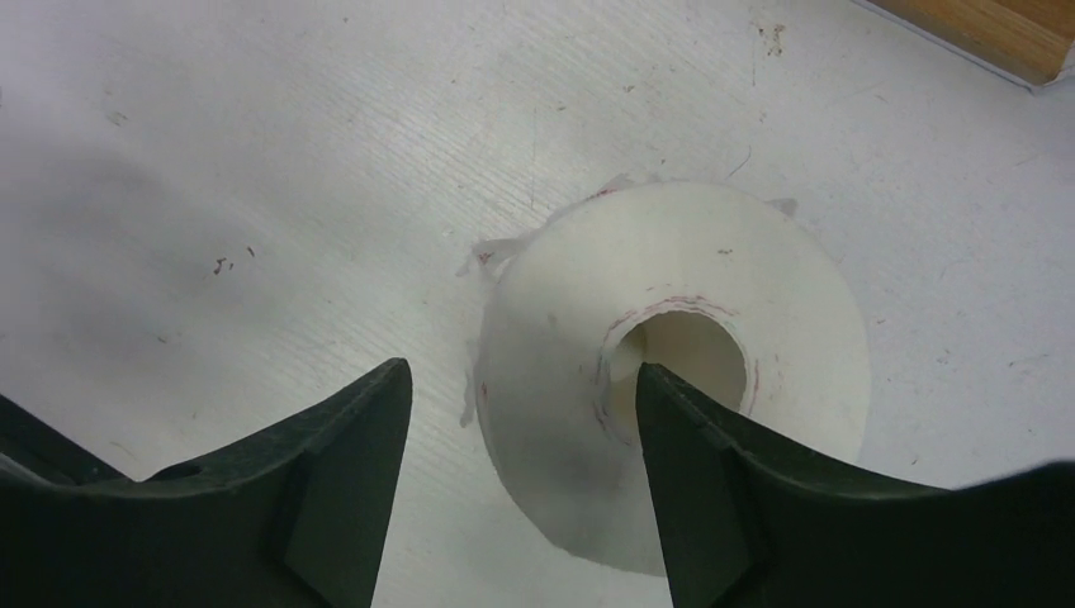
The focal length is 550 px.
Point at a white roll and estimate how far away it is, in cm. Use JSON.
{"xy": [669, 275], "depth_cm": 14.9}
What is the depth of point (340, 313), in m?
0.26
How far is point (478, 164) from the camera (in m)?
0.26
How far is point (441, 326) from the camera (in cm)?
26.1
